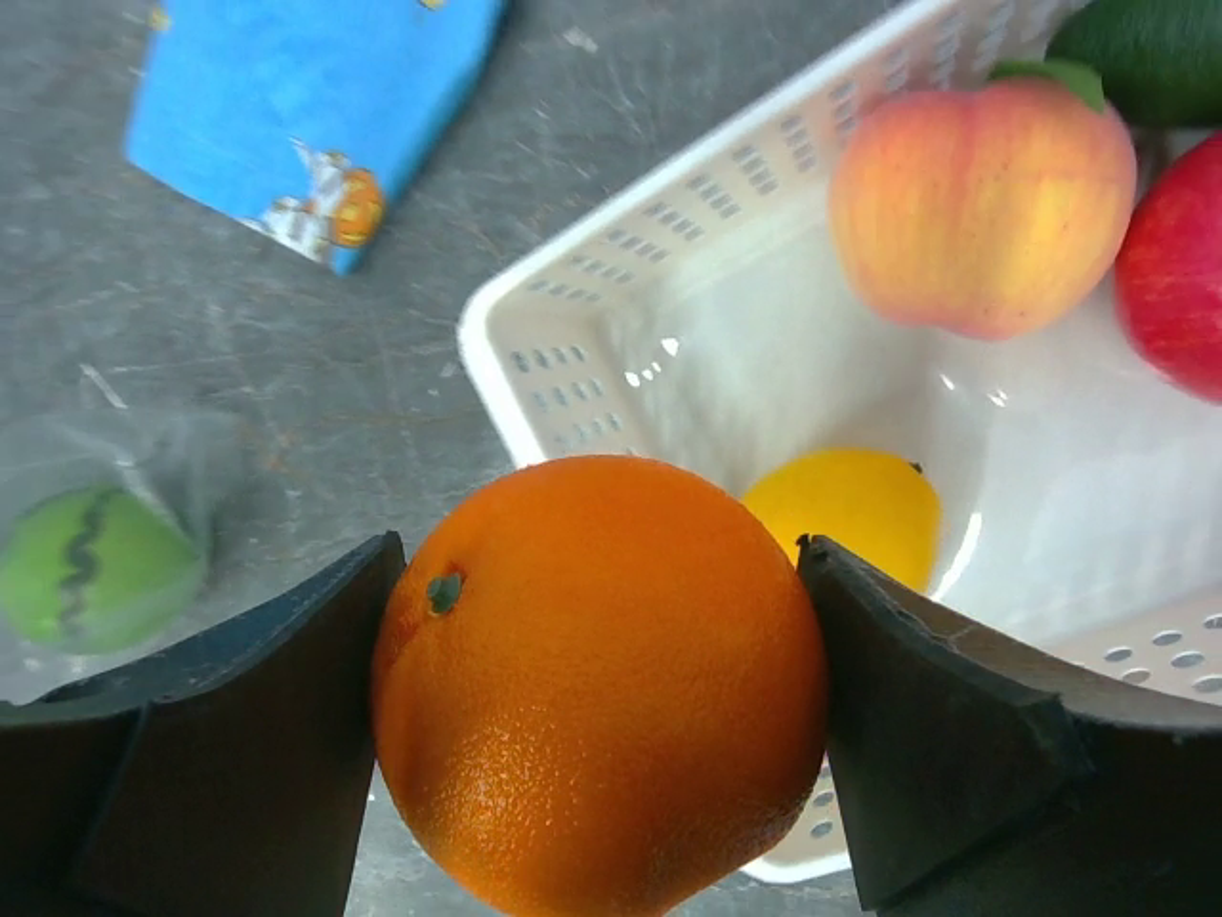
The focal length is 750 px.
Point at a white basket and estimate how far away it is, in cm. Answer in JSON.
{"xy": [690, 329], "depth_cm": 29.6}
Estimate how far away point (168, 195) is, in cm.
37.2
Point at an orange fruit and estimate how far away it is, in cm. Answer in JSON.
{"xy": [600, 669], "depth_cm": 9.7}
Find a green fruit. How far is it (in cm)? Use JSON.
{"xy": [96, 572], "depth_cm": 35.6}
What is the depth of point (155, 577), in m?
0.37
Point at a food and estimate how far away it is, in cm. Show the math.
Pixel: (982, 205)
Edge pixels: (967, 93), (1007, 336)
Span in the image = √((1007 - 967)² + (336 - 93)²) = 246 px
Real span ≈ 6.7 cm
Depth = focal length · real span / span in the image = 750 · 6.7 / 246 = 20.4 cm
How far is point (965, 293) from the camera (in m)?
0.21
